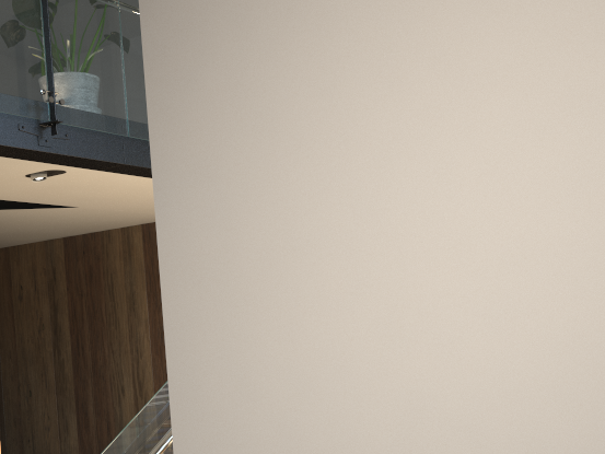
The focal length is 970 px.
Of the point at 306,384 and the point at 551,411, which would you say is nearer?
the point at 551,411

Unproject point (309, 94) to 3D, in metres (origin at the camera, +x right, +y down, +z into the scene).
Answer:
(0.00, -0.08, 0.60)

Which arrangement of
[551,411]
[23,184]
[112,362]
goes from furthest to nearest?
[112,362] > [23,184] > [551,411]

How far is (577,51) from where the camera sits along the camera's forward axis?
0.51m

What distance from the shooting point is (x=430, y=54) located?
557mm

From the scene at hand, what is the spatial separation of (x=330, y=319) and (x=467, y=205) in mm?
109

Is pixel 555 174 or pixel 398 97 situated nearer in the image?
pixel 555 174

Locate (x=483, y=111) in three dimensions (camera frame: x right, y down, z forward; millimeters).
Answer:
(99, -63, 537)

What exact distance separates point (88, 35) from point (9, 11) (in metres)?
0.69

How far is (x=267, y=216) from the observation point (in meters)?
0.61

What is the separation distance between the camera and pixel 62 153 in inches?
260

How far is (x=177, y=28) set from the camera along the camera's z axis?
657mm

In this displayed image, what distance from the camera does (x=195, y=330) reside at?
2.09 feet

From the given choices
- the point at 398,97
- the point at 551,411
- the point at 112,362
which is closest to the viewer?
the point at 551,411

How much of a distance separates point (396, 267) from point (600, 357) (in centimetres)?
13

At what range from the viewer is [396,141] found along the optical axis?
57 cm

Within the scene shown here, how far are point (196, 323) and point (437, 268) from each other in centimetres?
18

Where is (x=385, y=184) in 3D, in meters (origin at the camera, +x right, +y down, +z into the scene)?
(0.05, -0.02, 0.57)

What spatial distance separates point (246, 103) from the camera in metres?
0.62

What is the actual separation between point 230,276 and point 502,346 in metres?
0.19

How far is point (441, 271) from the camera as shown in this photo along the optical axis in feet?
1.79

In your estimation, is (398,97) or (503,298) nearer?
(503,298)

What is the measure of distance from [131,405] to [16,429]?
1.89 meters
